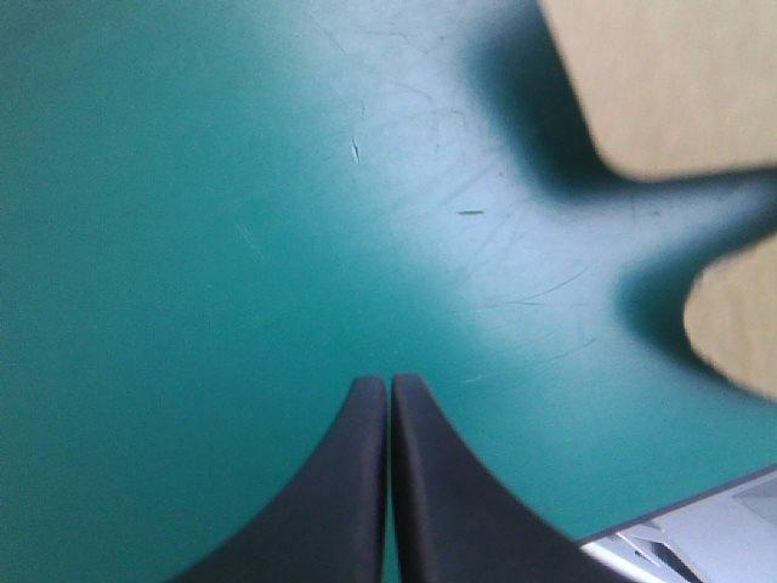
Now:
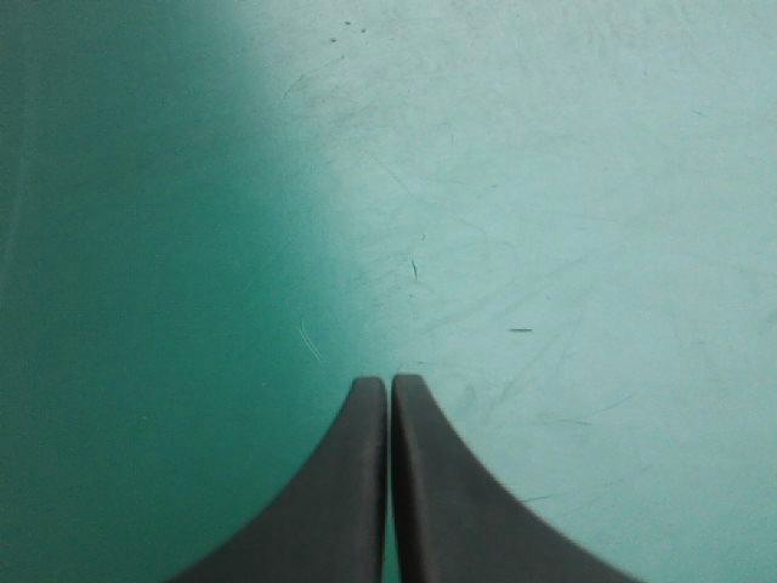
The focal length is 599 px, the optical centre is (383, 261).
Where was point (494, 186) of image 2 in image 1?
[442, 39]
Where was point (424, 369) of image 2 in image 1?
[373, 261]
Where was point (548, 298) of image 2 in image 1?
[501, 173]
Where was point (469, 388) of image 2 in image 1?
[419, 277]
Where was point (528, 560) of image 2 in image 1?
on the gripper
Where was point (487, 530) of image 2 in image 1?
on the gripper
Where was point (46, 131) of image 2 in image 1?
out of view
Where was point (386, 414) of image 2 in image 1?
on the gripper
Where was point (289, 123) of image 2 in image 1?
out of view
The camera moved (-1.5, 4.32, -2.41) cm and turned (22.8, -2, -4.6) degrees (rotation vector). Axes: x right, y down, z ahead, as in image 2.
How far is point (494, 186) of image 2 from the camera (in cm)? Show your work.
Same point in image 1: (442, 39)
Lens distortion: small
Without the rotation = (442, 39) rotated by (-22.8, 2, 4.6) degrees = (467, 292)
Disparity in y = 292 − 186 = 106 px
Pixels from centre = 292 − 261 = 31 px
Depth = (focal length × move down − pixels from centre × move ahead) ÷ disparity = (599 × 4.32 − 31 × (-2.41)) ÷ 106 = (2587.68 − (-74.71)) ÷ 106 = 2662.39 ÷ 106 = 25.1 cm
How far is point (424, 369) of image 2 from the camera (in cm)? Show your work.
Same point in image 1: (373, 261)
Lens distortion: small
Without the rotation = (373, 261) rotated by (-22.8, 2, 4.6) degrees = (384, 513)
Disparity in y = 513 − 369 = 144 px
Pixels from centre = 513 − 261 = 252 px
Depth = (focal length × move down − pixels from centre × move ahead) ÷ disparity = (599 × 4.32 − 252 × (-2.41)) ÷ 144 = (2587.68 − (-607.32)) ÷ 144 = 3195 ÷ 144 = 22.2 cm
